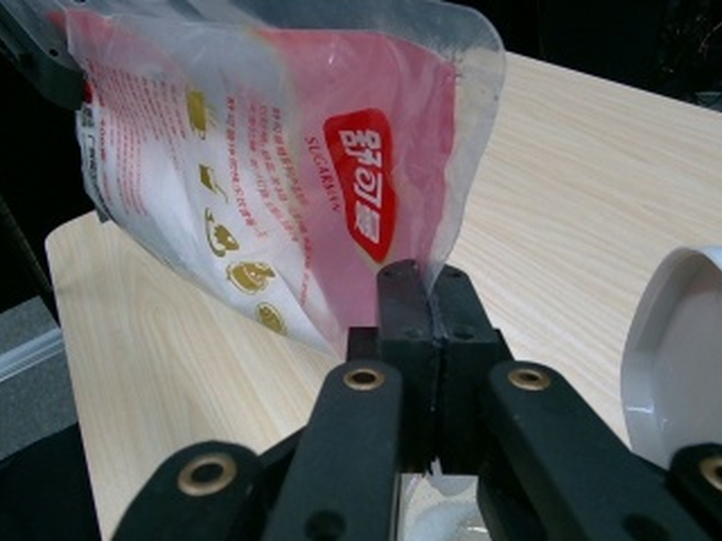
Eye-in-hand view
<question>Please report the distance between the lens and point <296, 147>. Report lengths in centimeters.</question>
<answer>roughly 13.6 cm</answer>
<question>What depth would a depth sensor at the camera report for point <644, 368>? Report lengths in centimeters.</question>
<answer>roughly 15.0 cm</answer>
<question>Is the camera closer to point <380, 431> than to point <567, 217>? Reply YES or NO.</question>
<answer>YES</answer>
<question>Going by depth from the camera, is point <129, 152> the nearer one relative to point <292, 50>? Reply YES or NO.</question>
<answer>NO</answer>
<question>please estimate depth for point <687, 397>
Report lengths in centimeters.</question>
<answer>roughly 12.9 cm</answer>
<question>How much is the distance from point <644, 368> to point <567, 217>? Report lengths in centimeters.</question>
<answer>roughly 25.8 cm</answer>
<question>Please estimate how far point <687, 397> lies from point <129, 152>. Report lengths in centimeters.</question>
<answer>roughly 20.6 cm</answer>
